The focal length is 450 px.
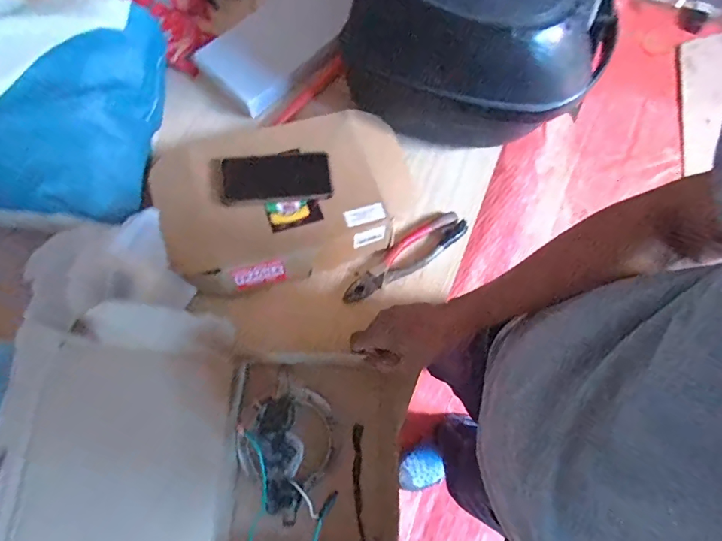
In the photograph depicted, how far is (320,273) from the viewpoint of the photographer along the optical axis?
0.68 metres

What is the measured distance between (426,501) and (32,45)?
142.7 cm

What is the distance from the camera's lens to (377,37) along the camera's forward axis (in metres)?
0.61

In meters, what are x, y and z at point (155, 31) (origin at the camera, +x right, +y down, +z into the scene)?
(-0.323, -0.374, 0.685)

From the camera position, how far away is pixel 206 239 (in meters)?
0.63

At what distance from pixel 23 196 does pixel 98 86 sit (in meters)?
0.18

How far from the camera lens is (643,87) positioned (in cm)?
194.0

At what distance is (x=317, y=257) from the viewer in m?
0.68

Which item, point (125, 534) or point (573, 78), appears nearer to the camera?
point (125, 534)

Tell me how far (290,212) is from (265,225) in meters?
0.04

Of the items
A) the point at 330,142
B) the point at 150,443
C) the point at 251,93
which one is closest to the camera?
the point at 150,443

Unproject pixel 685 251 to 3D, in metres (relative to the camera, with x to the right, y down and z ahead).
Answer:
(0.293, -0.017, 0.421)

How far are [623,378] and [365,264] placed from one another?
1.462 ft

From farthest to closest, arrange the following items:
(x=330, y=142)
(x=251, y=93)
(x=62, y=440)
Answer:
(x=251, y=93) > (x=330, y=142) > (x=62, y=440)

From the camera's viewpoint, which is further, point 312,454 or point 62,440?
point 312,454

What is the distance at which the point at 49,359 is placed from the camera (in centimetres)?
49.9

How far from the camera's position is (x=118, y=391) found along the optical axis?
1.793 feet

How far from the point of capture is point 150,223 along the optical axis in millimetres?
630

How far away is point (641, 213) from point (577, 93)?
0.33m

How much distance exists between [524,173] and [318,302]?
125.8cm

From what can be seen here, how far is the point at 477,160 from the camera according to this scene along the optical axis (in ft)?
2.63

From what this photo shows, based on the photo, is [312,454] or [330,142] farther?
[330,142]

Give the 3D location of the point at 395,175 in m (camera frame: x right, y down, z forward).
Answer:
(0.056, -0.155, 0.732)
